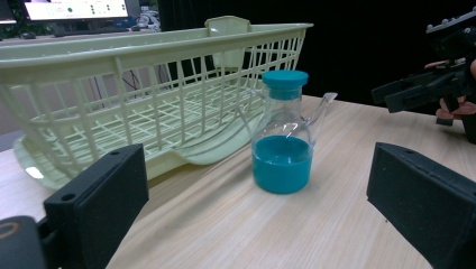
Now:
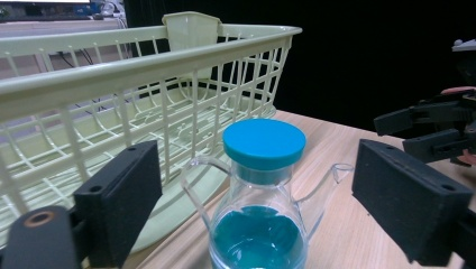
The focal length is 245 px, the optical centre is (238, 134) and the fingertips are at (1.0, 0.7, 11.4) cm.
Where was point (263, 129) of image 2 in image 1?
[284, 73]
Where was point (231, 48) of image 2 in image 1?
[260, 35]
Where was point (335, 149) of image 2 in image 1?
[342, 117]
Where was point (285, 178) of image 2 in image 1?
[297, 97]
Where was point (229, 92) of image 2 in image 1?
[259, 67]
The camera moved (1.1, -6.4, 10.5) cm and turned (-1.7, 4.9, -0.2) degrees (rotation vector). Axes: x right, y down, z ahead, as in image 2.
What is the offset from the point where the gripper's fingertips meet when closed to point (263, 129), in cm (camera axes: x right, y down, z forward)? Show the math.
Same point in image 1: (284, 73)
Lens distortion: small
With the camera's turn undone = (284, 73) rotated by (1.7, -4.9, 0.2) degrees = (263, 66)
Shift in y = 66 − 129 = -63 px
Pixels from centre = 66 − 134 = -68 px
Depth = (focal length × move down − pixels from centre × move ahead) ÷ shift = (245 × (-6.4) − (-68) × 10.5) ÷ (-63) = (-1568 − (-714)) ÷ (-63) = -854 ÷ (-63) = 13.6 cm
Right of the camera = (x − centre x) × depth ÷ focal length = (263 − 238) × 13.6 ÷ 245 = 1.4 cm
Down from the camera = (y − centre y) × depth ÷ focal length = (129 − 134) × 13.6 ÷ 245 = -0.3 cm
Offset = (right, down, depth) − fingertips = (1.4, -0.3, 13.6) − (1.0, 0.7, 11.4) = (0.4, -1.0, 2.2) cm
Is that point where the fingertips would close? no
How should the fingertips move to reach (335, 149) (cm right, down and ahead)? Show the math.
Same point in image 1: (342, 117)
Lens distortion: small
With the camera's turn undone = (342, 117) rotated by (1.7, -4.9, 0.2) degrees = (318, 111)
Shift in y = 111 − 149 = -38 px
Pixels from centre = 111 − 134 = -23 px
Depth = (focal length × move down − pixels from centre × move ahead) ÷ shift = (245 × (-6.4) − (-23) × 10.5) ÷ (-38) = (-1568 − (-241.5)) ÷ (-38) = -1326.5 ÷ (-38) = 34.9 cm
Right of the camera = (x − centre x) × depth ÷ focal length = (335 − 238) × 34.9 ÷ 245 = 13.8 cm
Down from the camera = (y − centre y) × depth ÷ focal length = (149 − 134) × 34.9 ÷ 245 = 2.1 cm
Offset = (right, down, depth) − fingertips = (13.8, 2.1, 34.9) − (1.0, 0.7, 11.4) = (12.8, 1.4, 23.5) cm
Is that point where the fingertips would close? no
